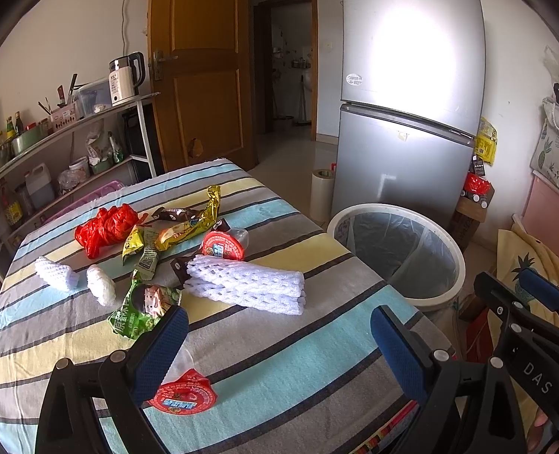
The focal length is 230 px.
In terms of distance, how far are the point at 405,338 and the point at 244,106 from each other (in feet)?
5.71

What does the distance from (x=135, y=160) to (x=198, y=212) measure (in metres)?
1.24

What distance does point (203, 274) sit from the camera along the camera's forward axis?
19.4 cm

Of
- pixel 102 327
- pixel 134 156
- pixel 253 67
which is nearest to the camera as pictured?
pixel 102 327

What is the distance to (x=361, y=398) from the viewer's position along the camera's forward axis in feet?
0.40

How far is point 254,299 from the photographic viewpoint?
0.603ft

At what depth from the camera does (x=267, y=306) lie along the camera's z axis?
0.604 feet

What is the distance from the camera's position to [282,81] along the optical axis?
2994mm

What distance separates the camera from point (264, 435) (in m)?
0.10

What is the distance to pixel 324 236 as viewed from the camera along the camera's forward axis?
277 millimetres

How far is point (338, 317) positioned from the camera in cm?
18.3

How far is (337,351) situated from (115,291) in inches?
9.38

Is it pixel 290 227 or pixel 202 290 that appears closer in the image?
pixel 202 290

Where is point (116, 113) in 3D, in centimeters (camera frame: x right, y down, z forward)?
(-100.6, -72.4, 102.1)

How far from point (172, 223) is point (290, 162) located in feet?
5.87

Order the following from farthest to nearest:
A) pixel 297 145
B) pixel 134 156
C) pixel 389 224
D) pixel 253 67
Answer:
pixel 297 145, pixel 253 67, pixel 134 156, pixel 389 224

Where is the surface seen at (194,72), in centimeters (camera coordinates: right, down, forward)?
(-50.2, -92.6, 106.6)

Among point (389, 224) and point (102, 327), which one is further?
point (389, 224)

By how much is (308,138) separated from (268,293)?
9.375ft

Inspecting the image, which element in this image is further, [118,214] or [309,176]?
[309,176]

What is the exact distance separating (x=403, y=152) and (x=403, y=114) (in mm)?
129

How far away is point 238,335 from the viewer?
171mm

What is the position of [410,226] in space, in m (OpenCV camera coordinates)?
(0.262, -0.004, 0.406)
